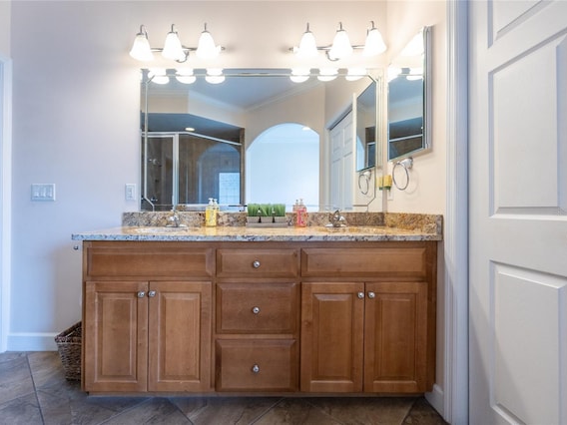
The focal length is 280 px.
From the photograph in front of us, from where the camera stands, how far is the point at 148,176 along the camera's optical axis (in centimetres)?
187

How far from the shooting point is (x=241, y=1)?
6.29ft

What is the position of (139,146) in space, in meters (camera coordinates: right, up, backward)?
(-0.98, 0.45, -1.86)

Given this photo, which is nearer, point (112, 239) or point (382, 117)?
point (112, 239)

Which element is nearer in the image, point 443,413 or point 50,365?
point 443,413

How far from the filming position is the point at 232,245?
1.33 metres

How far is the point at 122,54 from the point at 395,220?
82.8 inches

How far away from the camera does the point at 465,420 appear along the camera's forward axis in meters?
1.30

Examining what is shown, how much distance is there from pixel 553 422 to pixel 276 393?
102 centimetres

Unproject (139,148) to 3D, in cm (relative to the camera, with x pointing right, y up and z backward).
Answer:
(-98, 44, -186)

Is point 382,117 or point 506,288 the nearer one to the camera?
point 506,288

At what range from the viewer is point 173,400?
4.57 feet

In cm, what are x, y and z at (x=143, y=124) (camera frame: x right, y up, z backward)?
(-95, 60, -186)

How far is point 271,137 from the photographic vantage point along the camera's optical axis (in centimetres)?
194

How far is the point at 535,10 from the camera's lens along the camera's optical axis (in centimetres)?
101

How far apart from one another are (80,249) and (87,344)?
80 cm

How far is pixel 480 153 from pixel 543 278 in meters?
0.53

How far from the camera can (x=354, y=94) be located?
1.95m

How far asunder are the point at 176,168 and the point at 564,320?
1987 mm

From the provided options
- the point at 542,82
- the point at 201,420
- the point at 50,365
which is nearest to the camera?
the point at 542,82

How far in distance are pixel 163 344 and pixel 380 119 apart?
73.6 inches

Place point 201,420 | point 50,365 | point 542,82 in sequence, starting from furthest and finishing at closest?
point 50,365 > point 201,420 > point 542,82

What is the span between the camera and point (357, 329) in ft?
4.47
